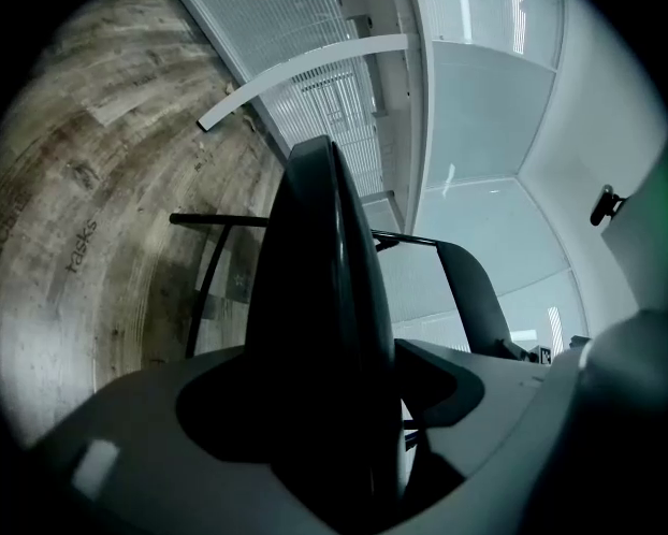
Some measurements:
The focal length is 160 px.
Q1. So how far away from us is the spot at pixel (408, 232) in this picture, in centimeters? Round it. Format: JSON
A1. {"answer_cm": 105}

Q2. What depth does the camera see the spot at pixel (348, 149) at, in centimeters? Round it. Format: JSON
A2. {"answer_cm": 102}

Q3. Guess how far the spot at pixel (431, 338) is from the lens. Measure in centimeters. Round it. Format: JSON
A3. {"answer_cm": 96}

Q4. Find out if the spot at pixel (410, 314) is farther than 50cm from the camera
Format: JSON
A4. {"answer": true}

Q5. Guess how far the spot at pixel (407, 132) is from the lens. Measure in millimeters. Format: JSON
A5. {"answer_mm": 484}

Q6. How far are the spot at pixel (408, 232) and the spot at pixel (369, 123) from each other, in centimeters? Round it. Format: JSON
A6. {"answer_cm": 78}

